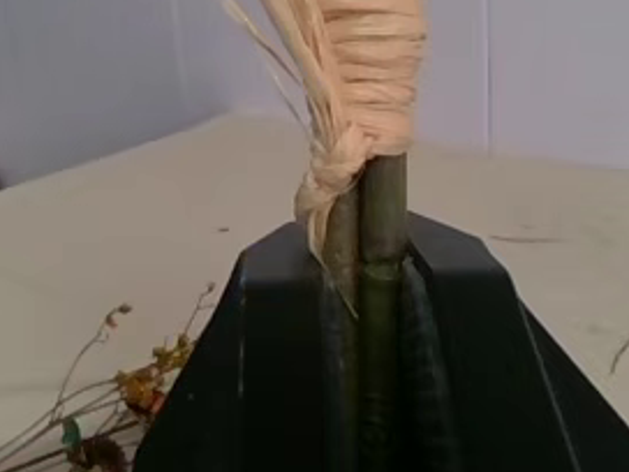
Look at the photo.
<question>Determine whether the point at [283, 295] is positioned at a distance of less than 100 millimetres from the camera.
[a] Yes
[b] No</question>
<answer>[a]</answer>
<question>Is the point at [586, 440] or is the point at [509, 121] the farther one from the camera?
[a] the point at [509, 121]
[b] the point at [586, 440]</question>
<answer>[a]</answer>
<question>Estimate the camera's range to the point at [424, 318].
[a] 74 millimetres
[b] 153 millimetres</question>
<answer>[a]</answer>
